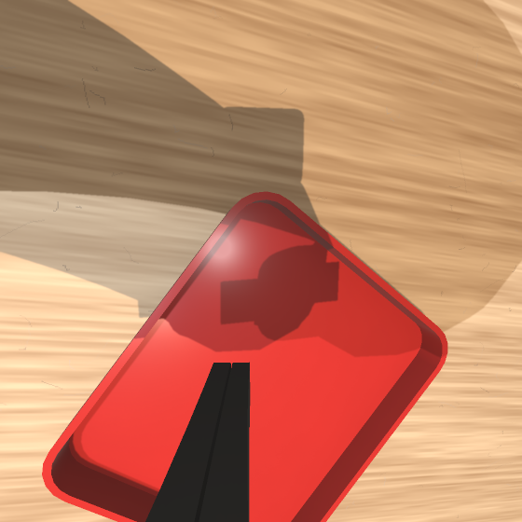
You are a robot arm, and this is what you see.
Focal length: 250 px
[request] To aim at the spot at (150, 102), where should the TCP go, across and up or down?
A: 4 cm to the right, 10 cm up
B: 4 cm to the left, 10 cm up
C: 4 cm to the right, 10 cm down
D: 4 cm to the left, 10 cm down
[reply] B: 4 cm to the left, 10 cm up
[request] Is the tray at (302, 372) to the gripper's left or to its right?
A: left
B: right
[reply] B: right
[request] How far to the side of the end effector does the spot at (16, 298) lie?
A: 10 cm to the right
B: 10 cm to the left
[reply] B: 10 cm to the left
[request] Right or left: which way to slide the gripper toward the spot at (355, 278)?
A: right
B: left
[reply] A: right
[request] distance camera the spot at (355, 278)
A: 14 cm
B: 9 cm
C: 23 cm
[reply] A: 14 cm
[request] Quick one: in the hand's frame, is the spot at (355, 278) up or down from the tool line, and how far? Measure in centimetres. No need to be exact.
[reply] 2 cm up
